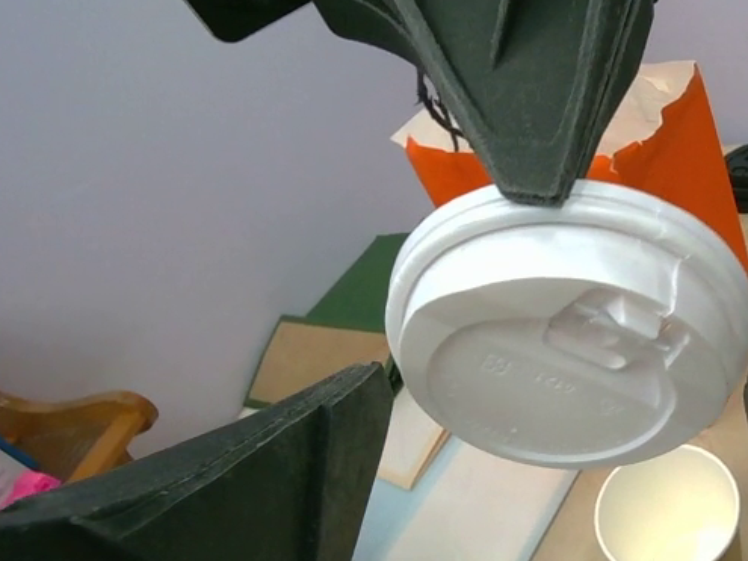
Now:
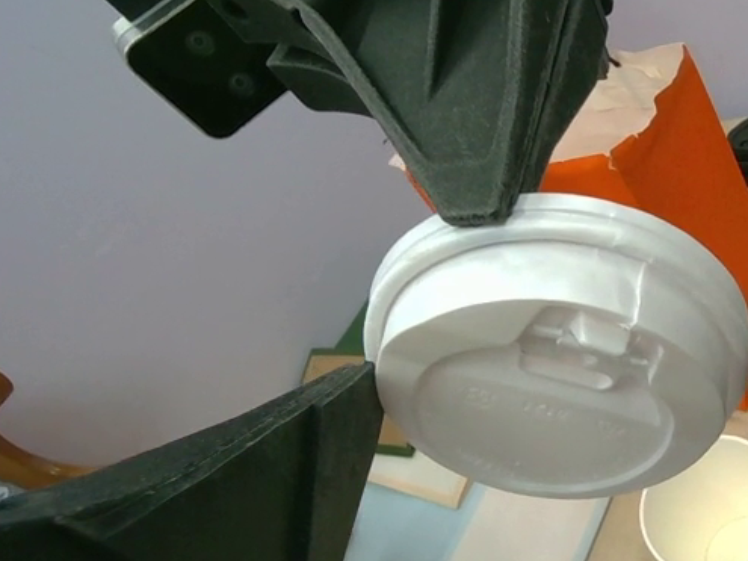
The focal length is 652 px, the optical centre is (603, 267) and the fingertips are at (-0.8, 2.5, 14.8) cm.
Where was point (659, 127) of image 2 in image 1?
[662, 139]
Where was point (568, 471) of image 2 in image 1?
[560, 442]
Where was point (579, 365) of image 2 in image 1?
[598, 344]
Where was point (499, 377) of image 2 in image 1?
[521, 347]
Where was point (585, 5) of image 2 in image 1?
out of view
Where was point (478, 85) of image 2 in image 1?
[545, 65]
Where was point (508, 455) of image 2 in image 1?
[507, 422]
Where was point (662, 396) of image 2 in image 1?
[673, 380]
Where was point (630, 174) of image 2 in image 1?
[629, 180]
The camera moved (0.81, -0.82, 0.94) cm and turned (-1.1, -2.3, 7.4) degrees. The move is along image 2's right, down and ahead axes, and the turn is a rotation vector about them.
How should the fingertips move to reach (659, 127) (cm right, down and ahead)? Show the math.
In image 1: (662, 139)
Lens distortion: small
With the camera's turn undone = (662, 139) rotated by (1.1, 2.3, -7.4) degrees = (671, 117)
Parallax in x = 671 − 659 = 12 px
Pixels from centre = 671 − 603 = 68 px
Depth = (focal length × move right − pixels from centre × move ahead) / parallax = (652 × 0.81 − 68 × 0.94) / 12 = (528.12 − 63.92) / 12 = 464.2 / 12 = 38.7 cm
Right of the camera = (x − centre x) × depth / focal length = (659 − 603) × 38.7 / 652 = 3.3 cm
Down from the camera = (y − centre y) × depth / focal length = (127 − 267) × 38.7 / 652 = -8.3 cm
From the fingertips = (right, down, depth) − fingertips = (3.3, -8.3, 38.7) − (-0.8, 2.5, 14.8) = (4.1, -10.8, 23.9) cm
Would the fingertips close on that exact spot? no
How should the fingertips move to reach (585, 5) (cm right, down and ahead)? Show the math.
In image 1: out of view, so can't triangulate
Depth by eye ≈ 16.2 cm
Right of the camera = (x − centre x) × depth / focal length = (585 − 603) × 16.2 / 652 = -0.4 cm
Down from the camera = (y − centre y) × depth / focal length = (5 − 267) × 16.2 / 652 = -6.5 cm
From the fingertips = (right, down, depth) − fingertips = (-0.4, -6.5, 16.2) − (-0.8, 2.5, 14.8) = (0.4, -9.0, 1.4) cm
Would the fingertips close on that exact spot? no
